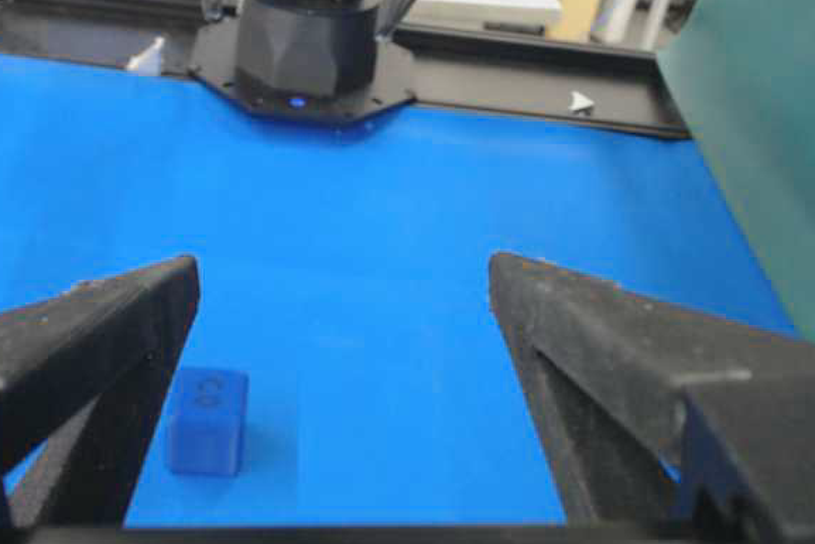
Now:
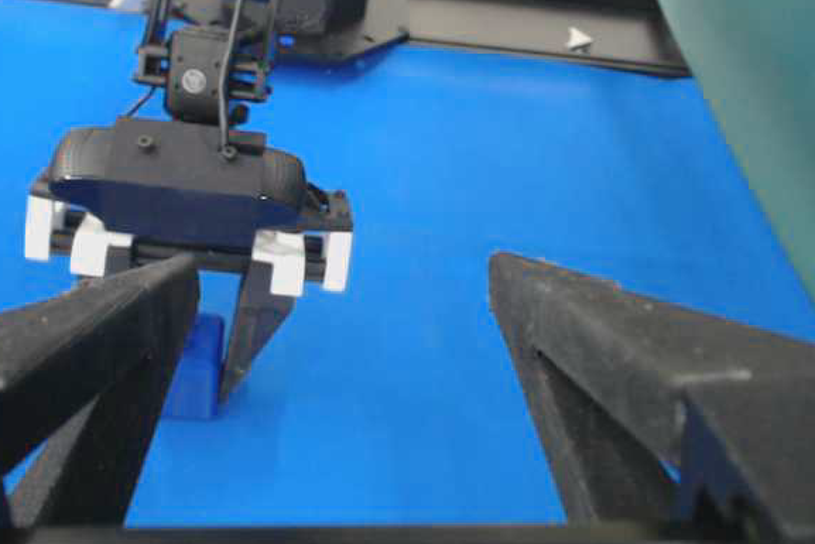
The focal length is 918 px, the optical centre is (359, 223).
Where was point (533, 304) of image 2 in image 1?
on the gripper
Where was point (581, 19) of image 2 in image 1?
[582, 83]
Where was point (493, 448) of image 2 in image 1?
[499, 501]
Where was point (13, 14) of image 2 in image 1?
[34, 76]
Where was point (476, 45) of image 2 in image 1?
[481, 108]
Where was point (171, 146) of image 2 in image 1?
moved
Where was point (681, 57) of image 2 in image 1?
[681, 120]
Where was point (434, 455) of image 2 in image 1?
[441, 508]
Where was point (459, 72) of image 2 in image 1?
[465, 134]
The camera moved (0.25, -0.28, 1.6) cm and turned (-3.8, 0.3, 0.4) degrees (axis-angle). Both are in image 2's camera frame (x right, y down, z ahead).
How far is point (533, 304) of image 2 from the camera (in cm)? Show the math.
In image 1: it moves with the camera, so can't triangulate
Estimated depth ~ 13.3 cm
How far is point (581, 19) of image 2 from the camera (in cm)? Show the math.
In image 1: (582, 83)
Lens distortion: small
With the camera's turn undone = (582, 83) rotated by (3.8, -0.3, -0.4) degrees = (578, 19)
Disparity in x = 578 - 581 = -3 px, too small to triangulate
Estimated depth ~ 87.2 cm
